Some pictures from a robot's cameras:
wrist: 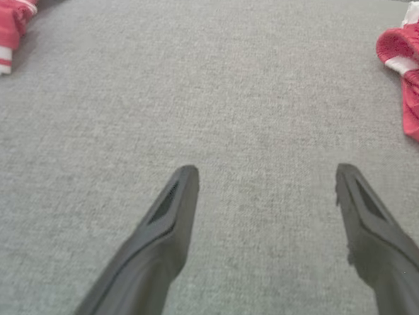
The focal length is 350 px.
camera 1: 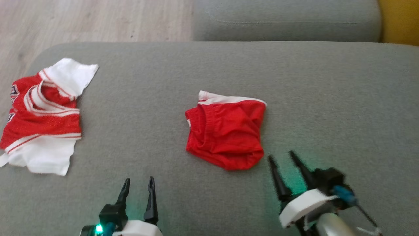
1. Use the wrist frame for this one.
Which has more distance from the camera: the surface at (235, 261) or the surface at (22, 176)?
the surface at (22, 176)
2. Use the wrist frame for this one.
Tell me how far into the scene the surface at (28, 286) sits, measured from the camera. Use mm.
137 mm
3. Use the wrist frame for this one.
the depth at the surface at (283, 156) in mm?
170 mm
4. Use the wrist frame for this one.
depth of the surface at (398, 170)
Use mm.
161 mm
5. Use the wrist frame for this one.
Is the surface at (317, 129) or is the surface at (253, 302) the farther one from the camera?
the surface at (317, 129)
